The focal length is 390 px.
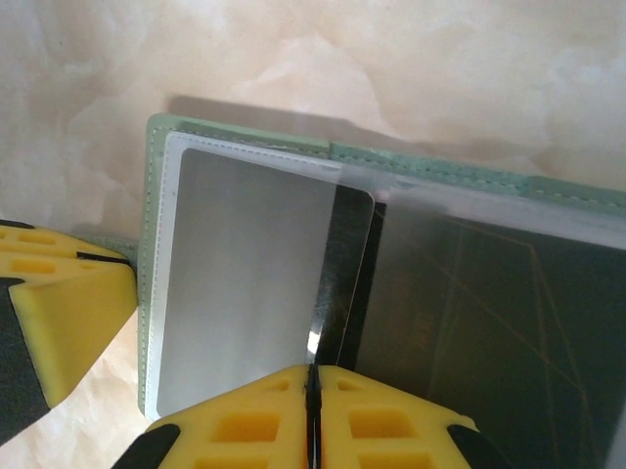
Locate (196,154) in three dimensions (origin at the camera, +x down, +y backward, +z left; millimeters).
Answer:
(-23, -105, 32)

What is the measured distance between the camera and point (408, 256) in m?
0.086

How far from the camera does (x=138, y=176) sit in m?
0.126

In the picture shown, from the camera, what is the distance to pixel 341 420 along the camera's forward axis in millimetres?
65

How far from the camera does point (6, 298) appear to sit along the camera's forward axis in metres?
0.085

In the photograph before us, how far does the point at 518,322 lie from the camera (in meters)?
0.078

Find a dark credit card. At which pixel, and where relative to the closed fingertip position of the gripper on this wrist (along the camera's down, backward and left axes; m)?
(344,283), offset (-0.024, 0.000, -0.007)

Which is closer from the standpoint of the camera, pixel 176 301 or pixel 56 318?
pixel 56 318

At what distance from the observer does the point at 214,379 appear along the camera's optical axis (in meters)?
0.115

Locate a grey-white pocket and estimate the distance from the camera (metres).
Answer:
(245,283), 0.105 metres

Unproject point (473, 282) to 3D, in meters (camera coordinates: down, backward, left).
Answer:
(0.009, -0.081, -0.034)

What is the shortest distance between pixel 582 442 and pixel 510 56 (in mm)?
80

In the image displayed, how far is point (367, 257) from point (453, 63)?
0.047 meters

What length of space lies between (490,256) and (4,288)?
4.17 inches

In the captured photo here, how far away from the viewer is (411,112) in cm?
8.8

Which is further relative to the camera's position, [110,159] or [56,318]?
[110,159]

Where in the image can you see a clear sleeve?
(489, 313)

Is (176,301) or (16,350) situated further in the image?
(176,301)

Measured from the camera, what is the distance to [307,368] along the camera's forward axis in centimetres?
8.7

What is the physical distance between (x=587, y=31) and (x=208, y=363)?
121 mm
